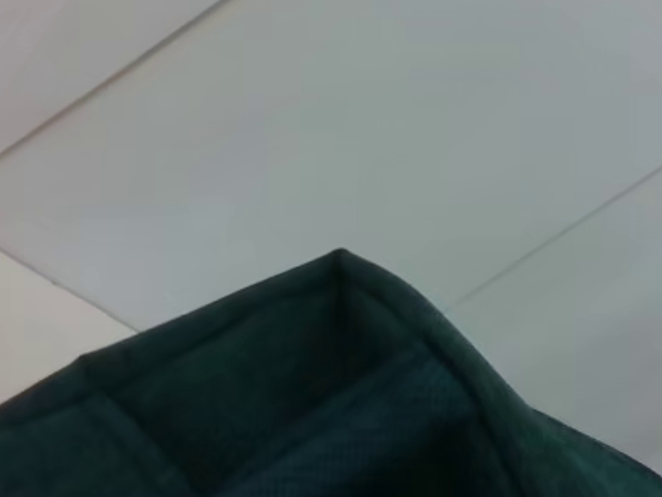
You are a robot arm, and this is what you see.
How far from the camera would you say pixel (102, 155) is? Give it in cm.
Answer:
The camera is 53.7 cm from pixel (102, 155).
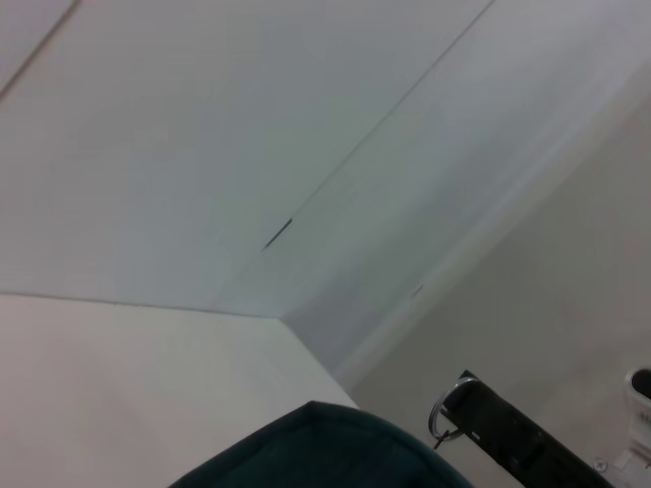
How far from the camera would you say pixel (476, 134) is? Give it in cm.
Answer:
The camera is 84.5 cm from pixel (476, 134).
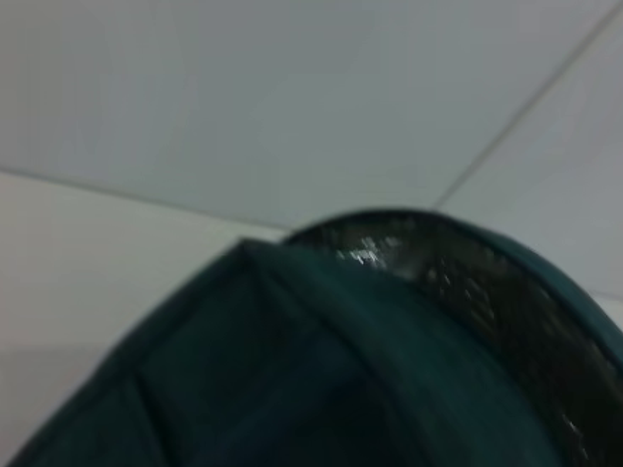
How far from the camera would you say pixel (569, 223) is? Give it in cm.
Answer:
The camera is 62.7 cm from pixel (569, 223).
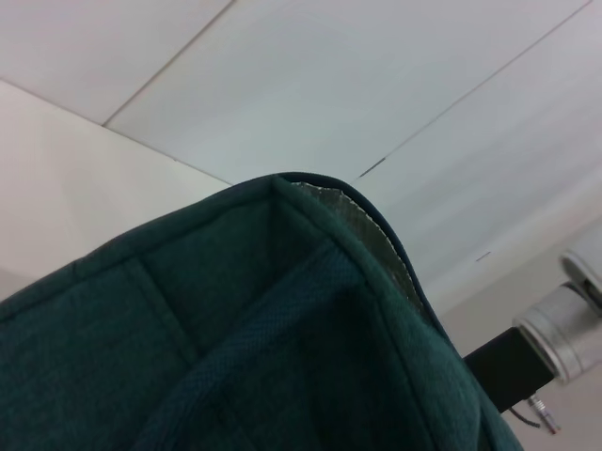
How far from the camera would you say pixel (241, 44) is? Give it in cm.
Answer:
The camera is 50.0 cm from pixel (241, 44).
